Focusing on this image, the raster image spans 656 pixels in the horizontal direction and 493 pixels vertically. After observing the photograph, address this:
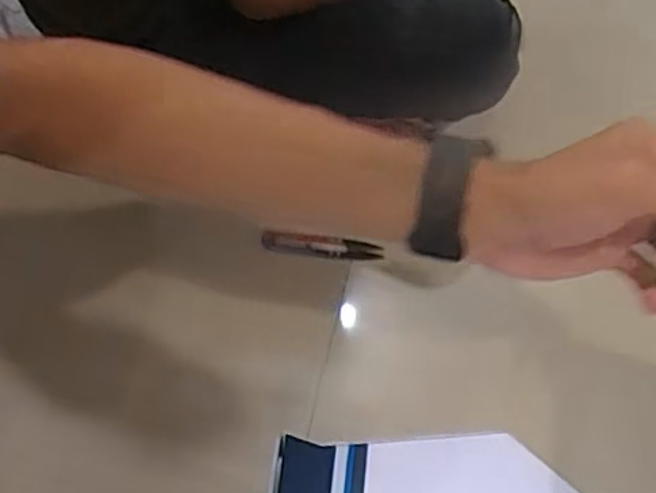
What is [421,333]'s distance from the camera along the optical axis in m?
0.73

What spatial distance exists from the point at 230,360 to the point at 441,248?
32.4 centimetres

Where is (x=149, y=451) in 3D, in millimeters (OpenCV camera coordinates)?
(-145, 167, 627)

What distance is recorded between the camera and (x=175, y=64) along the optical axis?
1.347ft

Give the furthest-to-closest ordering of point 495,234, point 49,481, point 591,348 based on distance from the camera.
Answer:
1. point 591,348
2. point 49,481
3. point 495,234

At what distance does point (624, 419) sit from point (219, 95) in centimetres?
47.2

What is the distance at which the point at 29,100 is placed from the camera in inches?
15.56

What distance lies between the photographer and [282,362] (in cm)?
67.7

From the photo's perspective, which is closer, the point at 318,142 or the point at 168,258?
the point at 318,142

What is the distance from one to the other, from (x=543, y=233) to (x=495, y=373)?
37.2 centimetres

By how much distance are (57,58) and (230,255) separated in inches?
14.81

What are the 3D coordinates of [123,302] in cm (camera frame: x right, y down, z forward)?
(-18.8, 5.2, 70.8)

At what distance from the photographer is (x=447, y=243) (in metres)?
0.40

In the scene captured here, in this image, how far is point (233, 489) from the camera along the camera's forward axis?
0.61 meters

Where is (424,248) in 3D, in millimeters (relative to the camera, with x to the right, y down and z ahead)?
(50, 1, 403)

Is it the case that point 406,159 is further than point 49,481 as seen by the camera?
No

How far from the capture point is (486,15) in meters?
0.69

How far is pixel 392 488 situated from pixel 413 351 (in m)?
0.14

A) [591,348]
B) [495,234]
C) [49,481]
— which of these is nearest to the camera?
[495,234]

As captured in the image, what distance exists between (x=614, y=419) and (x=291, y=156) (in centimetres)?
43.7

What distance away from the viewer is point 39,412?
2.132 ft

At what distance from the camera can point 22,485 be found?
2.016 feet

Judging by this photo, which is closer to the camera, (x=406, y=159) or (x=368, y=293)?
(x=406, y=159)
